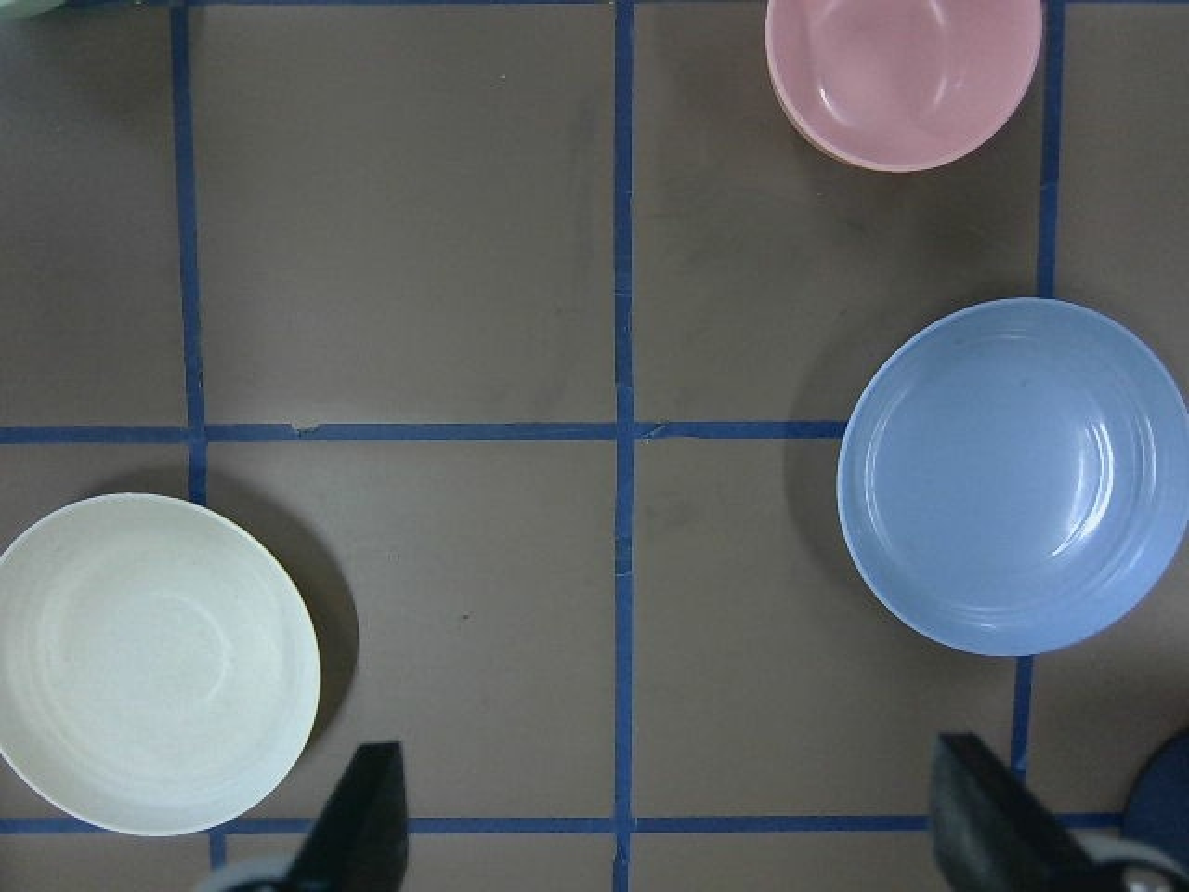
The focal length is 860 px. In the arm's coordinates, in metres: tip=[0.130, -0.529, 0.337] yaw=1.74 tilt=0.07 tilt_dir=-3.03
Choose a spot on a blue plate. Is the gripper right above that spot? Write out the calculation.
Blue plate: at (1013, 463)
Where the gripper would land: (619, 518)
Error right in the image: about 0.227 m
Error up in the image: about 0.028 m
Image right, in the arm's axes = (cos(yaw), sin(yaw)) = (cos(1.74), sin(1.74)) = (-0.168, 0.986)
Image up, in the arm's axes = (-sin(yaw), cos(yaw)) = (-0.986, -0.168)
Move = error right * image right + error up * image up = 0.227 * (-0.168, 0.986) + 0.028 * (-0.986, -0.168) = (-0.066, 0.219) m
New position = tip + move = (0.130, -0.529) + (-0.066, 0.219) = (0.064, -0.310) m
Length of the move = sqrt((-0.066)^2 + 0.219^2) = 0.229 m
Lined up (within 0.02 m)? 0.229 >= 0.02, so no
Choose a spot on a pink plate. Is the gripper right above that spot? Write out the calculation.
Pink plate: at (894, 84)
Where the gripper would land: (619, 518)
Error right in the image: about 0.153 m
Error up in the image: about 0.238 m
Image right, in the arm's axes = (cos(yaw), sin(yaw)) = (cos(1.74), sin(1.74)) = (-0.168, 0.986)
Image up, in the arm's axes = (-sin(yaw), cos(yaw)) = (-0.986, -0.168)
Move = error right * image right + error up * image up = 0.153 * (-0.168, 0.986) + 0.238 * (-0.986, -0.168) = (-0.260, 0.111) m
New position = tip + move = (0.130, -0.529) + (-0.260, 0.111) = (-0.130, -0.418) m
Length of the move = sqrt((-0.260)^2 + 0.111^2) = 0.283 m
Lined up (within 0.02 m)? 0.283 >= 0.02, so no
